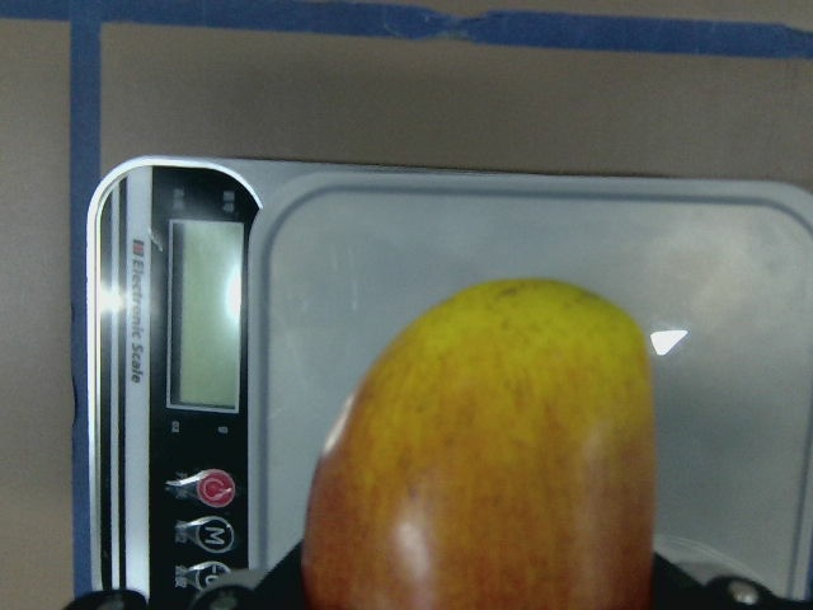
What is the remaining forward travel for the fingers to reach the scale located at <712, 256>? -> 18 mm or so.
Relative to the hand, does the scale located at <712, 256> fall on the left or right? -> The scale located at <712, 256>? right.
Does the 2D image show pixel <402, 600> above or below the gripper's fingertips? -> In the 2D image, pixel <402, 600> is below the gripper's fingertips.
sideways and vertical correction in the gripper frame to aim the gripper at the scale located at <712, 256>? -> Move 76 mm to the right and 71 mm up.
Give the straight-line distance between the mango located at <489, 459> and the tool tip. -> Distance is 46 mm.
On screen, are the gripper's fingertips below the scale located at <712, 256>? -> Yes.
